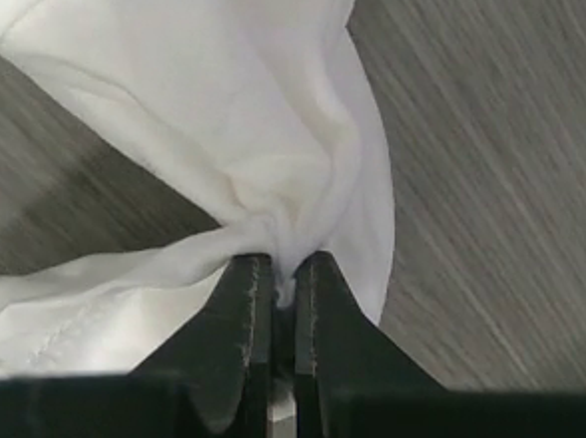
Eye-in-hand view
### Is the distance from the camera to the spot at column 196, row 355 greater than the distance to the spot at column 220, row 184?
Nope

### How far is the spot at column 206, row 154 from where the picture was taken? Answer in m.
Maybe 0.157 m.

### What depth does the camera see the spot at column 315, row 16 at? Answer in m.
Approximately 0.165 m.

